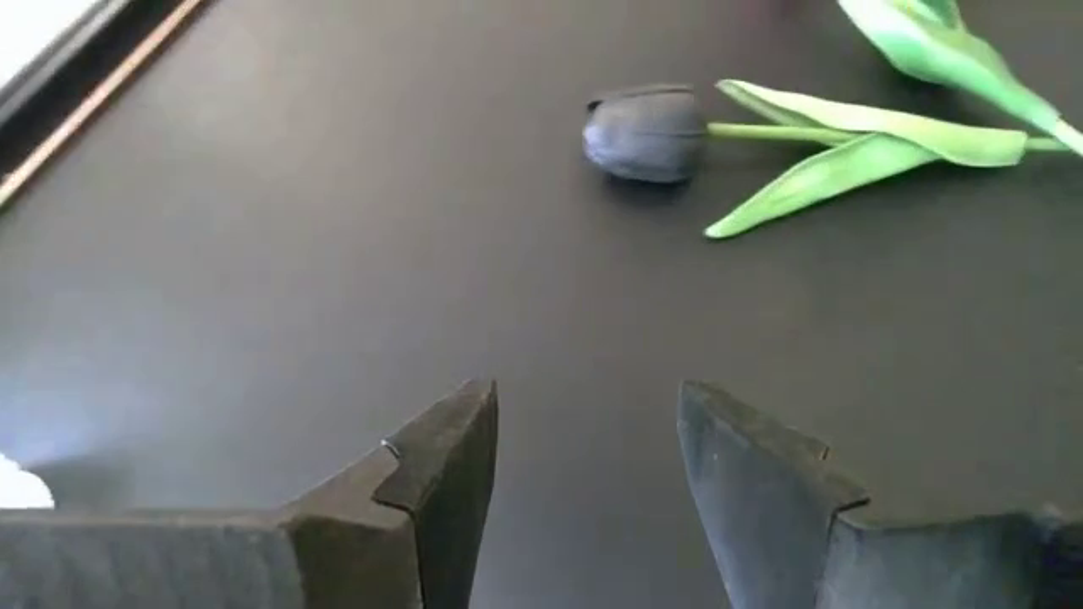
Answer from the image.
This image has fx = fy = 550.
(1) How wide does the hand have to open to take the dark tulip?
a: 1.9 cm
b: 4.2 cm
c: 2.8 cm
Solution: b
